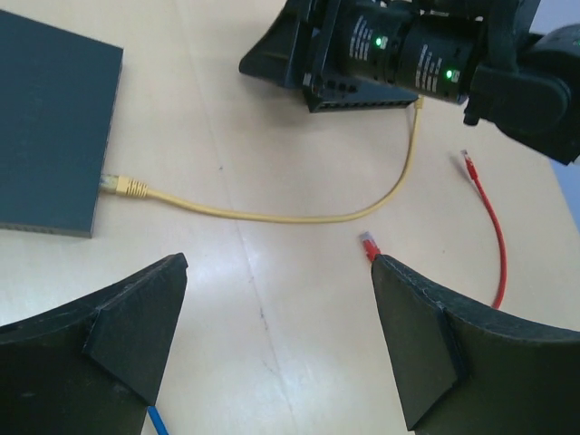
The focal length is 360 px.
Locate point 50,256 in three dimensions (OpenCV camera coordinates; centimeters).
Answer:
(-17.5, 2.5, 25.3)

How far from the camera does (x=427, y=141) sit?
477 millimetres

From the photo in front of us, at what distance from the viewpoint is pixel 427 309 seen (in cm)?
9.1

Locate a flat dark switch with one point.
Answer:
[54, 118]

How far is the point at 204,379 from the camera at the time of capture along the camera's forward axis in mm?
279

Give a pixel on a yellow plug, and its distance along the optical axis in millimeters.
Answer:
(122, 187), 279 millimeters

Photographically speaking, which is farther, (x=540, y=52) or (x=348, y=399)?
(x=348, y=399)

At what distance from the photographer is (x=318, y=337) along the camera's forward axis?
1.089 feet

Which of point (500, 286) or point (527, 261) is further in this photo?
point (527, 261)

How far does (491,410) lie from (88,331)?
0.282ft

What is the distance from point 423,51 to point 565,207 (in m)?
0.530

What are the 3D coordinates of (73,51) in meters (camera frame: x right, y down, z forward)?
(-0.170, -0.134, 0.273)

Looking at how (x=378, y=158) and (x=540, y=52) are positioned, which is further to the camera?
(x=378, y=158)

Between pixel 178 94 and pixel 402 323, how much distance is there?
300mm

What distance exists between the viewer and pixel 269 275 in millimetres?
326

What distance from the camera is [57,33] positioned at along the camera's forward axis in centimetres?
27.1

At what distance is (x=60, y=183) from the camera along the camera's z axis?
247 mm

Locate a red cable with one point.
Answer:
(497, 226)

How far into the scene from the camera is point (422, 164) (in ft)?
1.511

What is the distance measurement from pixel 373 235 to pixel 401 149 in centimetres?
12.9
